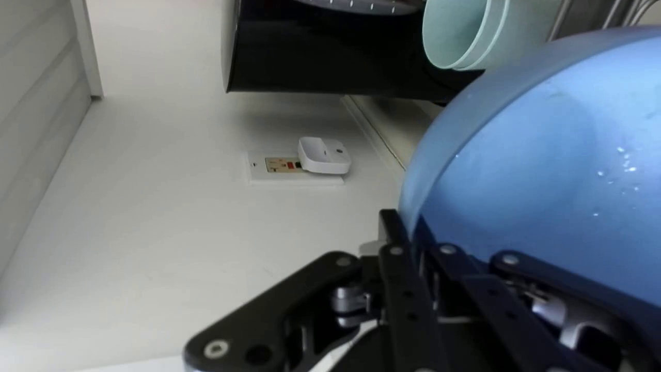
the spot at pixel (96,39) depth (from camera) ... 0.705 metres.
the spot at pixel (384,171) camera range ... 0.502 metres.
point-to-point distance the spot at pixel (96,39)–the spot at pixel (384,171) ... 0.603 metres.
the spot at pixel (176,108) depth estimate ... 0.547 metres.
the spot at pixel (576,158) vs the spot at pixel (372,257) closest ... The spot at pixel (372,257).
